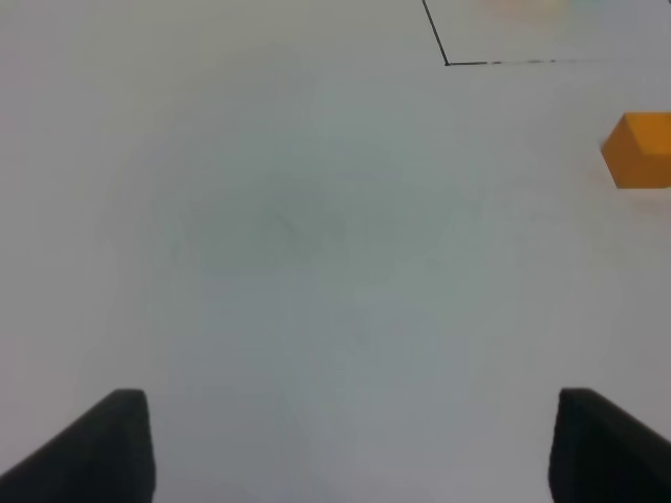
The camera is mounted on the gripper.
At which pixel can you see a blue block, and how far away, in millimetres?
I'd need a view that shows the blue block, and this one doesn't.
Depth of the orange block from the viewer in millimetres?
434 millimetres
